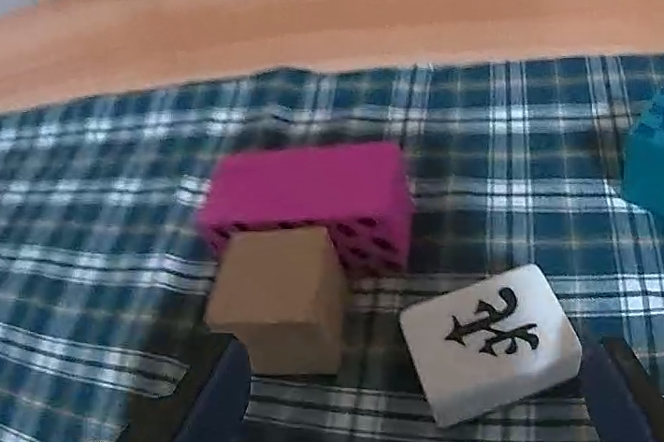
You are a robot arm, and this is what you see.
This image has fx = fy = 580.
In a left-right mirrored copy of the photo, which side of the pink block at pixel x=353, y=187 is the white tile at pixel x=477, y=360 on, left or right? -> left
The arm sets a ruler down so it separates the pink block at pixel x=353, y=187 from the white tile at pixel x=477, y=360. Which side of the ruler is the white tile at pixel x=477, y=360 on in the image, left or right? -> right
